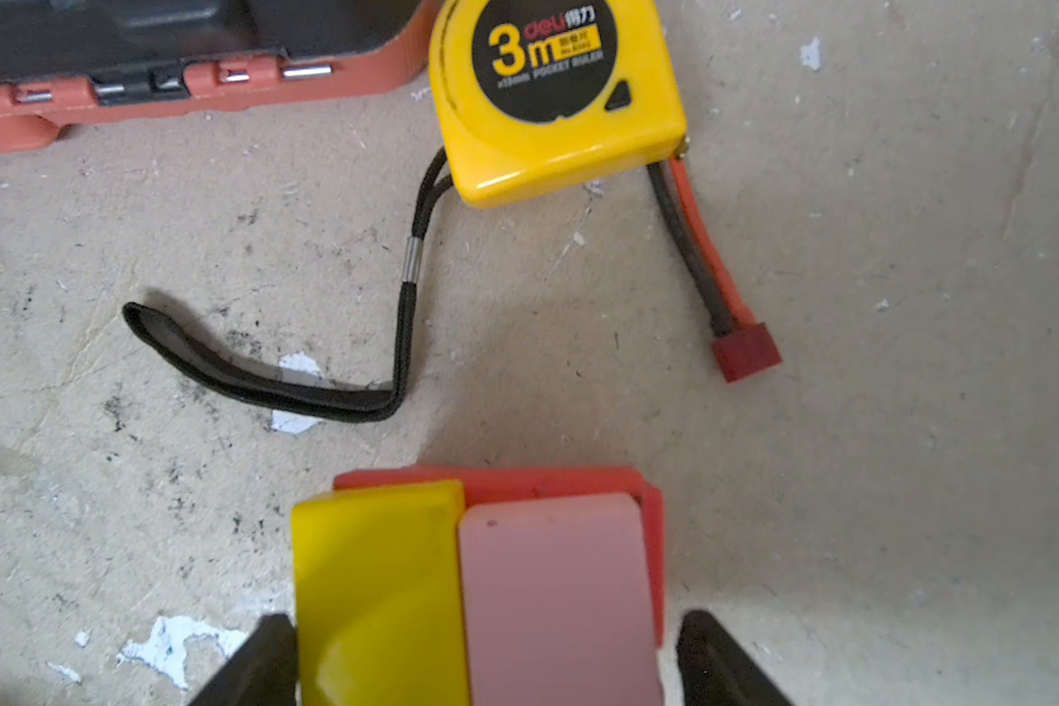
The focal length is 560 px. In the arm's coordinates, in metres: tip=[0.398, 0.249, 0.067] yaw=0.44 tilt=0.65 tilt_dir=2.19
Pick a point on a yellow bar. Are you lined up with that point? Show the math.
Yellow bar: pixel (378, 610)
Spot straight below the gripper: (478, 647)
Gap right in the image ~ -0.015 m
Gap up in the image ~ 0.007 m
Image right, in the arm's axes = (cos(yaw), sin(yaw)) = (cos(0.44), sin(0.44)) = (0.905, 0.426)
Image up, in the arm's axes = (-sin(yaw), cos(yaw)) = (-0.426, 0.905)
Move = gap right * image right + gap up * image up = -0.015 * (0.905, 0.426) + 0.007 * (-0.426, 0.905) = (-0.017, 0.000) m
Goal = tip + move = (0.398, 0.249) + (-0.017, 0.000) = (0.381, 0.249) m
Length of the move = sqrt((-0.017)**2 + 0.000**2) = 0.017 m
Lined up (within 0.02 m)? 0.017 < 0.02, so yes
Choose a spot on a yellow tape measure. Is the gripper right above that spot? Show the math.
Yellow tape measure: pixel (551, 72)
Spot straight below the gripper: (478, 647)
Gap right in the image ~ 0.014 m
Gap up in the image ~ 0.113 m
Image right, in the arm's axes = (cos(yaw), sin(yaw)) = (cos(0.44), sin(0.44)) = (0.905, 0.426)
Image up, in the arm's axes = (-sin(yaw), cos(yaw)) = (-0.426, 0.905)
Move = gap right * image right + gap up * image up = 0.014 * (0.905, 0.426) + 0.113 * (-0.426, 0.905) = (-0.035, 0.108) m
Goal = tip + move = (0.398, 0.249) + (-0.035, 0.108) = (0.363, 0.357) m
Length of the move = sqrt((-0.035)**2 + 0.108**2) = 0.114 m
Lined up (within 0.02 m)? 0.114 >= 0.02, so no
